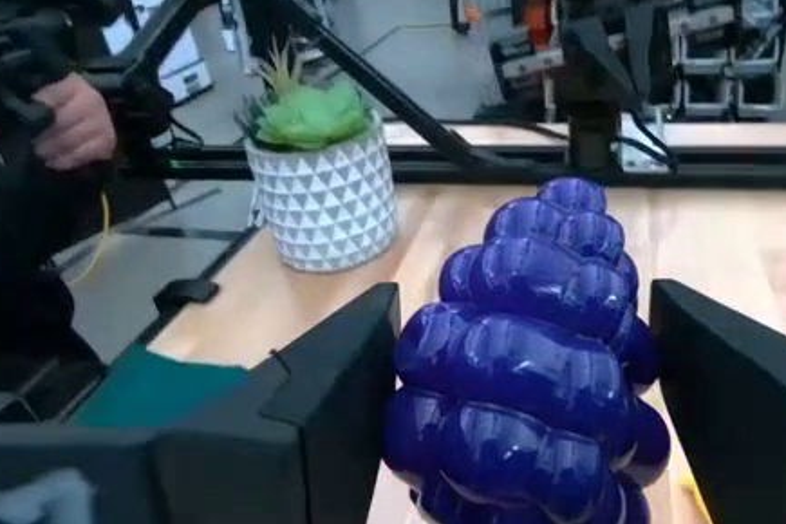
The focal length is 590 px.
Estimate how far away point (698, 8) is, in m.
0.418
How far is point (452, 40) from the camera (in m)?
4.432
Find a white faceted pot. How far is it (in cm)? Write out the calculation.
Location: (326, 192)
Edges: (257, 214), (393, 184)
Apparent size = √((393 − 257)² + (214 − 184)²) = 139 px
Physical size ≈ 13.8 cm
Depth = focal length × physical size ÷ apparent size = 590 × 13.8 ÷ 139 = 58.6 cm
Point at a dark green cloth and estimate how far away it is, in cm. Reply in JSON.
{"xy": [158, 389], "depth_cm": 43.9}
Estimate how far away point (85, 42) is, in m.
0.738
